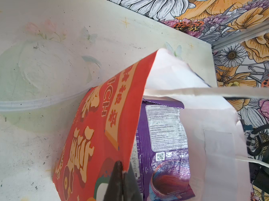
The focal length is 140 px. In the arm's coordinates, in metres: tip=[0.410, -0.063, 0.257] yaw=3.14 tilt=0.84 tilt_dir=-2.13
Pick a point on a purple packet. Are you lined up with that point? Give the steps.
Purple packet: pixel (162, 143)
Spot straight below the gripper: (65, 139)
Gap right in the picture ≈ 0.097 m
Gap up in the picture ≈ 0.005 m (measured in the arm's xy plane; from this camera angle, the point appears below the landing spot)
Picture right, in the arm's axes = (cos(yaw), sin(yaw)) = (cos(3.14), sin(3.14)) = (-1.000, 0.002)
Picture up, in the arm's axes = (-sin(yaw), cos(yaw)) = (-0.002, -1.000)
Move = gap right × picture right + gap up × picture up = 0.097 × (-1.000, 0.002) + 0.005 × (-0.002, -1.000) = (-0.097, -0.005) m
New position = tip + move = (0.410, -0.063) + (-0.097, -0.005) = (0.313, -0.068) m
Length of the move = √((-0.097)² + (-0.005)²) = 0.097 m
Lined up (within 0.02 m)? 0.097 ≥ 0.02, so no
